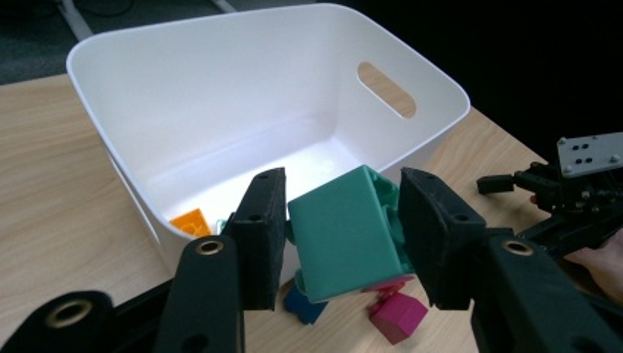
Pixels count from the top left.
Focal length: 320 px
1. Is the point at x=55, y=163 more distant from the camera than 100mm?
Yes
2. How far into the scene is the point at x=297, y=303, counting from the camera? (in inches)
Roughly 10.2in from the viewpoint.
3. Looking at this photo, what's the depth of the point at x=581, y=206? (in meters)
I'd estimate 0.308m.
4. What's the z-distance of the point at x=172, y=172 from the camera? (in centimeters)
I'd estimate 31.8cm.
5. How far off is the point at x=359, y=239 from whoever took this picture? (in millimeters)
The camera is 94mm from the point at x=359, y=239.
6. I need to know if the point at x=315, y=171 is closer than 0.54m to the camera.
Yes
